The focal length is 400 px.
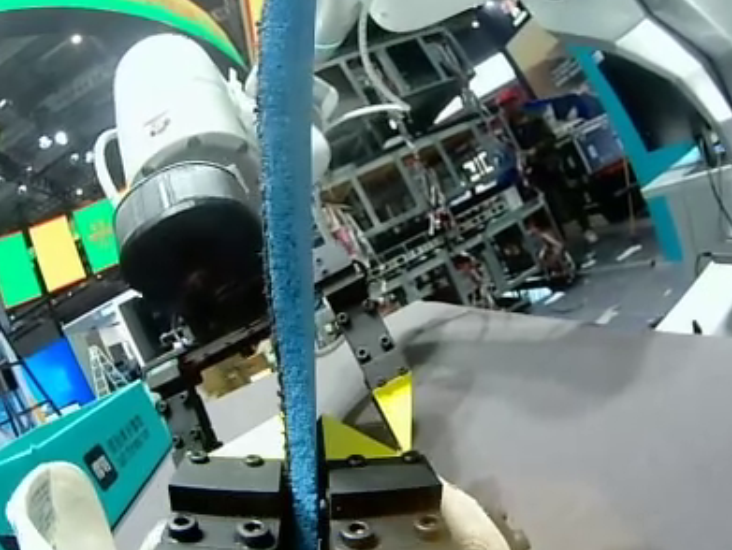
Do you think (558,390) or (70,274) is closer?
(558,390)

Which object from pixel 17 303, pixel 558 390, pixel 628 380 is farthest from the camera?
pixel 17 303

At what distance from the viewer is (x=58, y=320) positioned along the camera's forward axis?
5.010 meters

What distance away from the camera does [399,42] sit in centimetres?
235.7

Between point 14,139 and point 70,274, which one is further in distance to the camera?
point 70,274

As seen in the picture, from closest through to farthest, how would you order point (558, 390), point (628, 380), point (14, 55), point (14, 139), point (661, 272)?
point (628, 380) → point (558, 390) → point (661, 272) → point (14, 55) → point (14, 139)

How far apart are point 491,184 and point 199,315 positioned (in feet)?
9.059

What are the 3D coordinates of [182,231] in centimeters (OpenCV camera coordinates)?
(-7.3, -1.8, 14.6)

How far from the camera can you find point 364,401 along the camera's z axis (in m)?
0.506

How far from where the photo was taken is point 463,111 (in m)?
2.498

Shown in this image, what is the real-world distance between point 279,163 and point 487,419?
322mm

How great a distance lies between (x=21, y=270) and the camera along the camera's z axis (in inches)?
185.00

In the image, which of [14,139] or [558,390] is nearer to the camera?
[558,390]

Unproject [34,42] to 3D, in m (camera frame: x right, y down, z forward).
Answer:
(-3.957, -2.921, 2.915)

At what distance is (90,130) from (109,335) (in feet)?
11.145

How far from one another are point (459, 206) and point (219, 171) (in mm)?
2593

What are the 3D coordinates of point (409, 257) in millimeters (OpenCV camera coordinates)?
(268, -110, 2459)

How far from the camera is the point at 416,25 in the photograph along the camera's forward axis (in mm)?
365

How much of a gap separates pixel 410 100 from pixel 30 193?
6474 millimetres

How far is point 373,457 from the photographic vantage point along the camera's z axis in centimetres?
8.7

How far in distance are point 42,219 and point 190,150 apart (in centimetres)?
726.8

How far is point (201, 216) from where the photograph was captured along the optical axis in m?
0.147

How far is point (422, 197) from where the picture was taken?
2.476 m
